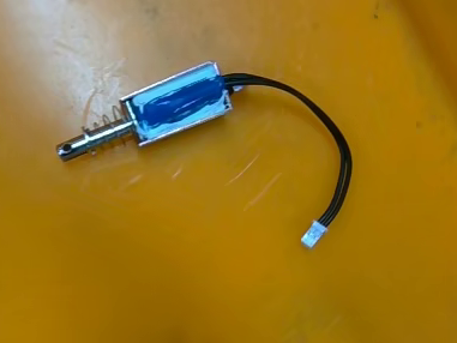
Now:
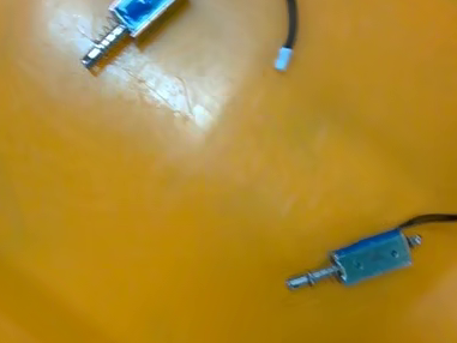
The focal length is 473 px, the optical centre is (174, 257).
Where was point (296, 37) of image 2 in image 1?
[336, 216]
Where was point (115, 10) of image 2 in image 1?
[128, 102]
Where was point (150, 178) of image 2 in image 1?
[99, 323]
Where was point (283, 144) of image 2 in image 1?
[279, 334]
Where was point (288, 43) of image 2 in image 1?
[324, 219]
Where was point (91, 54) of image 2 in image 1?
[74, 144]
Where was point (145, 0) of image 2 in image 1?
[173, 105]
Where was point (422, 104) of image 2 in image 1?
[444, 338]
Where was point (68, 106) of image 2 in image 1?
[18, 193]
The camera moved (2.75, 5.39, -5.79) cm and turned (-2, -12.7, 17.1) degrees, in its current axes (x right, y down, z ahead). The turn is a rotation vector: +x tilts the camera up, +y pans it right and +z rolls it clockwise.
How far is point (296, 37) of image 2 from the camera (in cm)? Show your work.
In image 1: (336, 216)
Lens distortion: small
Without the rotation = (336, 216) rotated by (2, 12.7, -17.1) degrees = (440, 126)
Disparity in x = 440 - 296 = 144 px
Pixels from centre = 440 - 174 = 266 px
Depth = (focal length * move right - pixels from centre * move ahead) / disparity = (473 * 2.75 - 266 * (-5.79)) / 144 = (1300.75 - (-1540.14)) / 144 = 2840.89 / 144 = 19.7 cm
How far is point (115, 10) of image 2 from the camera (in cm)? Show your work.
In image 1: (128, 102)
Lens distortion: small
Without the rotation = (128, 102) rotated by (2, 12.7, -17.1) degrees = (185, 90)
Disparity in y = 90 - 10 = 80 px
Pixels from centre = 90 - 257 = -167 px
Depth = (focal length * move down - pixels from centre * move ahead) / disparity = (473 * 5.39 - (-167) * (-5.79)) / 80 = (2549.47 - 966.93) / 80 = 1582.54 / 80 = 19.8 cm
